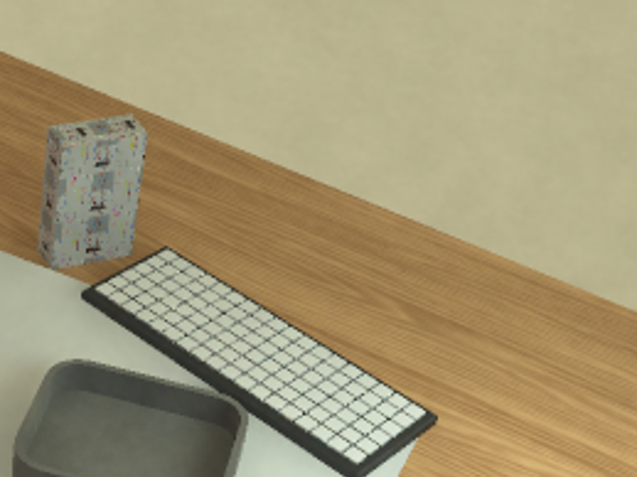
### Say how far the spot at pixel x=264, y=370 is from the box at x=92, y=190.
Roughly 0.26 m in a straight line.

### Estimate the camera's range to the keyboard at x=261, y=362.
About 1.51 m.

### Give me the range from the camera to the tray at x=131, y=448.
I'd estimate 1.38 m.

### how far is it the keyboard at x=261, y=362 to the tray at x=131, y=448
Looks like 0.18 m.

### At what distance from the camera does the box at x=92, y=190 appear?
1.56 m, roughly.

### So how far away from us is the spot at pixel x=325, y=377 in this picture?
Looks like 1.50 m.

### From this vantage point, how far off is the spot at pixel x=57, y=446?
1.37 m from the camera.

